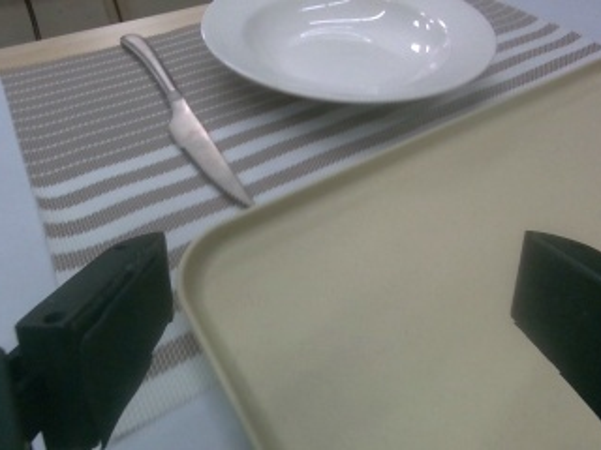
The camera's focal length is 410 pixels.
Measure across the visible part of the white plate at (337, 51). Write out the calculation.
Physical size ≈ 18.8 cm
Edges: (211, 51), (494, 51)
Size in the image = 494 - 211 = 283 px
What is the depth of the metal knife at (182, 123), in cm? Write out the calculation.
Physical size ≈ 2.0 cm
Edges: (169, 132), (194, 116)
Size in the image = sqrt((194 - 169)^2 + (132 - 116)^2) = 30 px
Distance from the camera = focal length * physical size / size in the image = 410 * 2.0 / 30 = 27.3 cm
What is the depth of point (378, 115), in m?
0.279
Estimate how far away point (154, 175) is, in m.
0.236
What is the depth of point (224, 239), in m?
0.197
